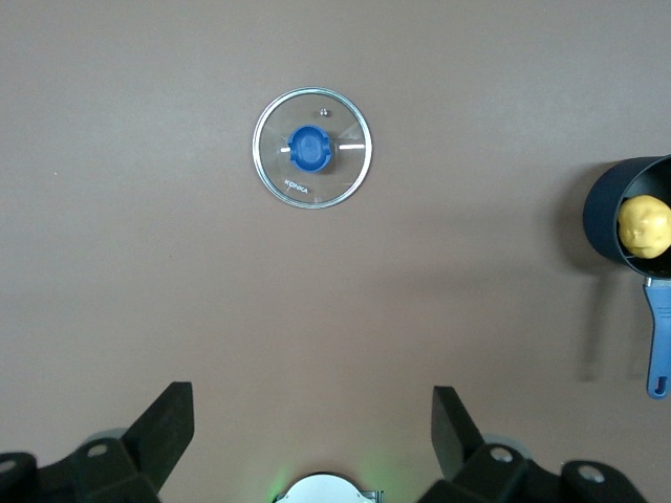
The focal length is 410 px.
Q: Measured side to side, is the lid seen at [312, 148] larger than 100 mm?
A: yes
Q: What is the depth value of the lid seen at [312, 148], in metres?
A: about 0.54 m
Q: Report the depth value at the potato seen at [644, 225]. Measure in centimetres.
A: about 54 cm
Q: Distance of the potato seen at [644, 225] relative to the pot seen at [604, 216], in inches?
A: about 2 in
